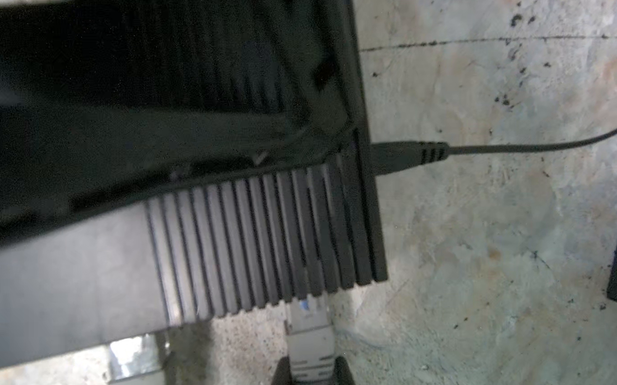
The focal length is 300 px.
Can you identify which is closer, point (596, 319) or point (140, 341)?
point (140, 341)

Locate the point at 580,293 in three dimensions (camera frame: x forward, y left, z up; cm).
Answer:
(11.5, -10.5, -3.7)

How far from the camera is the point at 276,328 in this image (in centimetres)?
9.6

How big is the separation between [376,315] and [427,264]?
0.024m

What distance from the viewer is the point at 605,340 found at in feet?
0.389

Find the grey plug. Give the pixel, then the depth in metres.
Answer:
[308, 337], 0.083 metres

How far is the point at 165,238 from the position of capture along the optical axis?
63 mm

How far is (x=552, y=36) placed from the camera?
108 millimetres

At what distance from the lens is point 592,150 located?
113 millimetres

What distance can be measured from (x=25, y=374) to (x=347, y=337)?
9.3cm

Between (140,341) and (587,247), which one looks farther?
(587,247)

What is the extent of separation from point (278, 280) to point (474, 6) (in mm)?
105

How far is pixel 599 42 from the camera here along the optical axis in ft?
0.367

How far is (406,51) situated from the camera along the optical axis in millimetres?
99

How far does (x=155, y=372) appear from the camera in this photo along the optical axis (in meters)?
0.076

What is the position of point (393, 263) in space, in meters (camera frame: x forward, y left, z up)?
(0.102, -0.029, -0.022)

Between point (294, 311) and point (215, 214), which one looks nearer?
point (215, 214)
